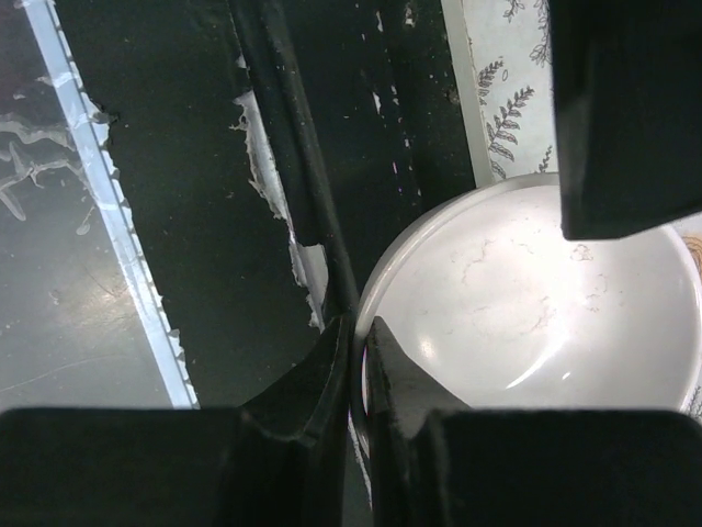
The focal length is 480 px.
Camera-to-pixel (289, 307) range in m?

0.202

Pixel (532, 167) to pixel (494, 314), how far in m?

0.092

What's the difference between how far pixel (281, 365) is and how far pixel (690, 428) is from the camera in m?

0.171

Distance, pixel (690, 428) to pixel (289, 307) in m?

0.176

How far is pixel (532, 167) from where the picture was taken in m?

0.225

Between pixel (460, 144) and pixel (281, 365), how far is it in m?

0.128

Pixel (494, 314) — depth in m?

0.170

What's the distance from my viewpoint to pixel (83, 183) in m?

0.178

